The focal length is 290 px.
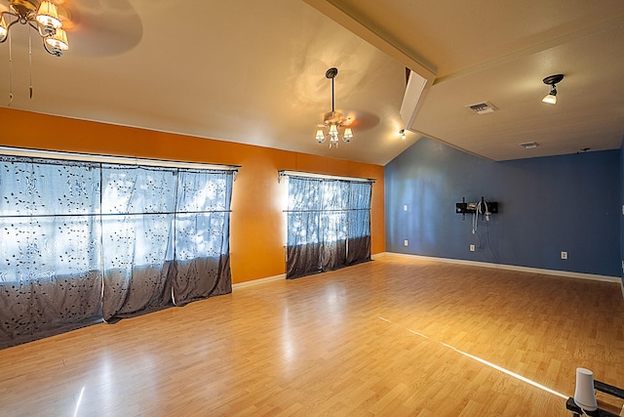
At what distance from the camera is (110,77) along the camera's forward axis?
302 cm

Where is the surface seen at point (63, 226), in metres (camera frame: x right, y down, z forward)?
(-2.78, 0.20, 3.27)

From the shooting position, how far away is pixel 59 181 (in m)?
3.24

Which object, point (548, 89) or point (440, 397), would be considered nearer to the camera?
point (440, 397)

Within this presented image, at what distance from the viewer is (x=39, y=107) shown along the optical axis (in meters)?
3.15

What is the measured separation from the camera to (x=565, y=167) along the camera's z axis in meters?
5.54

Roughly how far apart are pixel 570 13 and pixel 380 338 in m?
2.89

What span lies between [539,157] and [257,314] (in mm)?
6111

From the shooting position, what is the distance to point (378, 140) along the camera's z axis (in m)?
6.29

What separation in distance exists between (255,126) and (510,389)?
14.0 ft

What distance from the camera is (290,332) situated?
3184 millimetres

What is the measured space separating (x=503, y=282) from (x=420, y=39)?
4.82 metres

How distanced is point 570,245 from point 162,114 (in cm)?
729

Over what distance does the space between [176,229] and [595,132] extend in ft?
19.4

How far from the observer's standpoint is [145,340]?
3.05 meters

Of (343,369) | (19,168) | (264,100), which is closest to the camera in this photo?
(343,369)

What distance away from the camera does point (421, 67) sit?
2156 mm

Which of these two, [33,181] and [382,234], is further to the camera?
[382,234]

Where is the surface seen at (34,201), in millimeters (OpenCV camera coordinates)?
(-2951, -73, 3096)

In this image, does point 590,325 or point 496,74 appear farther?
point 590,325

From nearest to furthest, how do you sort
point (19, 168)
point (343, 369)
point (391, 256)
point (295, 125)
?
point (343, 369) < point (19, 168) < point (295, 125) < point (391, 256)

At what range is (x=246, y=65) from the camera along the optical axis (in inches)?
130

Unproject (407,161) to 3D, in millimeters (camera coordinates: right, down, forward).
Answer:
(2477, -1219, 7582)
